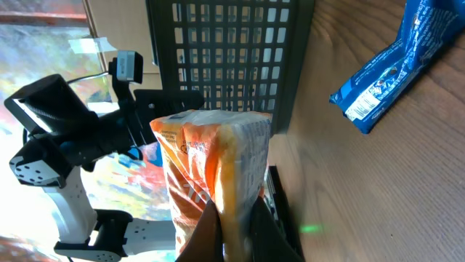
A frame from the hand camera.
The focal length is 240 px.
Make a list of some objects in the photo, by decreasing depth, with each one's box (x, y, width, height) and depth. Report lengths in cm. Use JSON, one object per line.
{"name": "black plastic basket", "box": [147, 0, 166, 133], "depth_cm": 43.0}
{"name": "blue snack packet", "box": [330, 0, 135, 134], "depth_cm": 15.3}

